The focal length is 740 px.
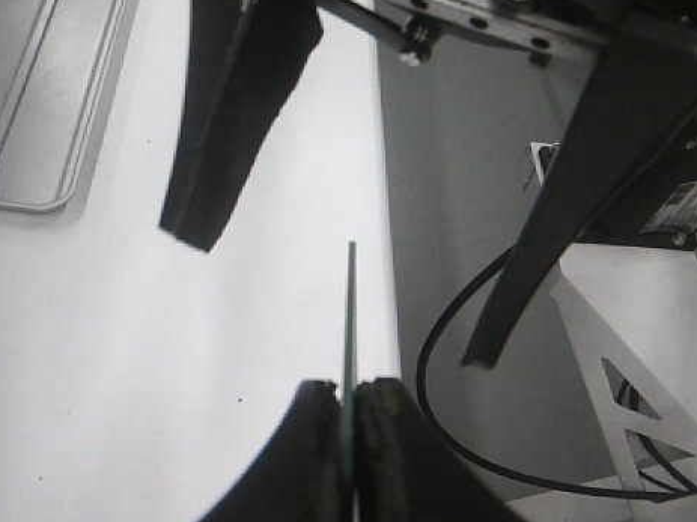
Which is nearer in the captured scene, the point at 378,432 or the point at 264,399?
the point at 378,432

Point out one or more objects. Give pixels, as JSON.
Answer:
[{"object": "board", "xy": [348, 312]}]

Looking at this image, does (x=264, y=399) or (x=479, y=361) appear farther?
(x=264, y=399)

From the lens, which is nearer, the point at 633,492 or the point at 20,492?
the point at 20,492

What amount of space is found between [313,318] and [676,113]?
279 mm

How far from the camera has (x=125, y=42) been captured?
496 mm

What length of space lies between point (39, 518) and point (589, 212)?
0.272 meters

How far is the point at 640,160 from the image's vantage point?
14.4cm

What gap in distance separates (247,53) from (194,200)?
0.033 meters

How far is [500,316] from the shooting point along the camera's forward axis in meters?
0.149

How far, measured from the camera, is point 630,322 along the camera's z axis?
1.524ft

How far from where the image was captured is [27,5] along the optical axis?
49.6cm

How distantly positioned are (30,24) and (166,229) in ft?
1.303

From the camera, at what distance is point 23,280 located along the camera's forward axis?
14.88 inches

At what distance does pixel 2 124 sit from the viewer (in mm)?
432

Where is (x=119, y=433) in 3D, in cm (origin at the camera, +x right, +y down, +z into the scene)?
(-10.6, 8.0, 34.2)

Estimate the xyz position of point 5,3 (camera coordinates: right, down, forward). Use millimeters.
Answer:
(-227, -170, 492)

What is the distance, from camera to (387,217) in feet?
1.495
